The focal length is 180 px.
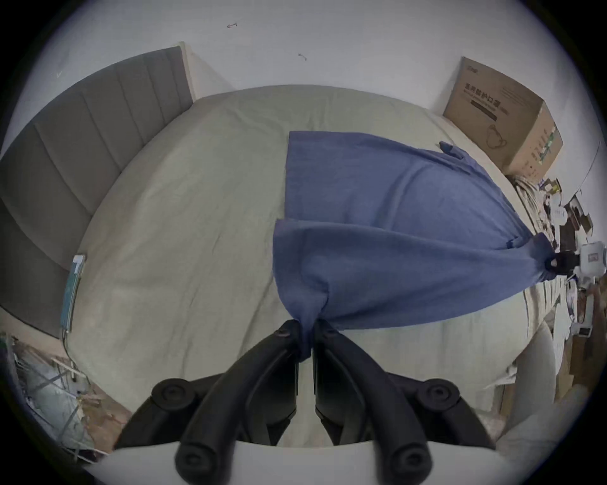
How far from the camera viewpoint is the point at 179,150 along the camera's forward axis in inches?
13.27

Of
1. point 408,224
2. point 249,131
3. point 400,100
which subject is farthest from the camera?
point 400,100

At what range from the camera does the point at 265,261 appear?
0.657 ft

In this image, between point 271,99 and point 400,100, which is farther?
point 400,100

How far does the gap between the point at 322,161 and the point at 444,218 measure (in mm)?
222

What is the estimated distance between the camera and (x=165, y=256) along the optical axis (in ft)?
0.652

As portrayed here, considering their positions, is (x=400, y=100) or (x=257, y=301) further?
(x=400, y=100)

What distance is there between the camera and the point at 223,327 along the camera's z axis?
0.530 ft

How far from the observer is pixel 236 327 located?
163 mm

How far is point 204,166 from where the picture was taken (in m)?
0.291

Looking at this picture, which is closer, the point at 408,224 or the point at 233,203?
the point at 408,224

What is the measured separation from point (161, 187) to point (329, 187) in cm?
31.7

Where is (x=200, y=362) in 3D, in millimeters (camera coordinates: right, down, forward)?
(-108, 125, 140)

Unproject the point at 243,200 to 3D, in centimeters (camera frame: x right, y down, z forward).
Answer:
(-8.8, -6.2, 24.6)

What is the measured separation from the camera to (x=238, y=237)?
21.5 centimetres

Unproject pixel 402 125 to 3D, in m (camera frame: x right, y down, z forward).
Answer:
(0.316, -0.378, 0.440)

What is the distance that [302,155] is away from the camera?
296 mm

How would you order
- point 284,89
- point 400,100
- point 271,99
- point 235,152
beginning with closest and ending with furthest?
point 235,152 → point 271,99 → point 284,89 → point 400,100

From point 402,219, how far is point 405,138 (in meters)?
0.332

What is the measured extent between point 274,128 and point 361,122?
24.4 cm

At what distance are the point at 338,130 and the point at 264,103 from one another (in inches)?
12.59

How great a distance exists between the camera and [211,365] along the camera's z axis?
0.140m

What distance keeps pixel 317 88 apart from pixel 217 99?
1.552 feet
